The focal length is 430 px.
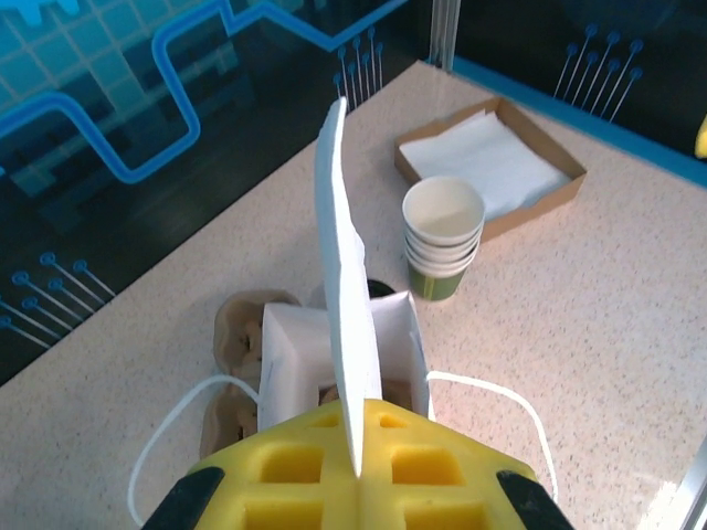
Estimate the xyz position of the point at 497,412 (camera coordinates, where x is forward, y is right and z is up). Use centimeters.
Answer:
(51.6, 17.4, -17.9)

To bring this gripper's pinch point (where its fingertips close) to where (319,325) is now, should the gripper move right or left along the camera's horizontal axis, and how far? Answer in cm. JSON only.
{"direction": "left", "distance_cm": 2.8}

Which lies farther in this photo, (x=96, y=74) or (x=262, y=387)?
(x=96, y=74)

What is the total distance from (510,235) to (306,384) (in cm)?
38.7

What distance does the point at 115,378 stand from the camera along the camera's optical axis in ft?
1.903

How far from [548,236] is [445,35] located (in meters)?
0.486

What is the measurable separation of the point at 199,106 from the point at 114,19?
0.145 m

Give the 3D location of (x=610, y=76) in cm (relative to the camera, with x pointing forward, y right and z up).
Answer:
(71.3, 43.1, 31.5)

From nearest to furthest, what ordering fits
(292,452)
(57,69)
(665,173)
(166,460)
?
(292,452), (57,69), (166,460), (665,173)

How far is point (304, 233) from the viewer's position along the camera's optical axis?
0.682m

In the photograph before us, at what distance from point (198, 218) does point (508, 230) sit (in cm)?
48.5

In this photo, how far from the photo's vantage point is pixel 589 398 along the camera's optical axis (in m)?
0.515

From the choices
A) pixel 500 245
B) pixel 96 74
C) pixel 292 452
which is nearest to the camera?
pixel 292 452

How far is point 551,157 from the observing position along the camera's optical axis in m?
0.680

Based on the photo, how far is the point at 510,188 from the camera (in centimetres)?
66.8

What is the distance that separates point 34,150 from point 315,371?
1.277ft

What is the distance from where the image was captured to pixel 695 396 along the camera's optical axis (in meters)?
0.505

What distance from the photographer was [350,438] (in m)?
0.064

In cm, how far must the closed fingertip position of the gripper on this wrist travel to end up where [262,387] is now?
21.6

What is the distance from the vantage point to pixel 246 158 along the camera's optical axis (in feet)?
2.284

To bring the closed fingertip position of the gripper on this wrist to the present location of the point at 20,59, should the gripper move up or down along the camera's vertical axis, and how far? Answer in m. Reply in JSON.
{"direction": "up", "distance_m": 0.234}

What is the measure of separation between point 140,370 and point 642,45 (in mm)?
877

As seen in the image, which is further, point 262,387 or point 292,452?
point 262,387

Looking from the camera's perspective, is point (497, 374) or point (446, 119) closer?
point (497, 374)

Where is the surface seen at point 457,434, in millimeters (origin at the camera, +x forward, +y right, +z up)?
(73, 18, -29)

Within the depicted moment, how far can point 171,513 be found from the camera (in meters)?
0.053

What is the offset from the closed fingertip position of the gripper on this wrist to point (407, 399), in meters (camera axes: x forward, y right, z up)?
(0.399, 0.060, -0.120)
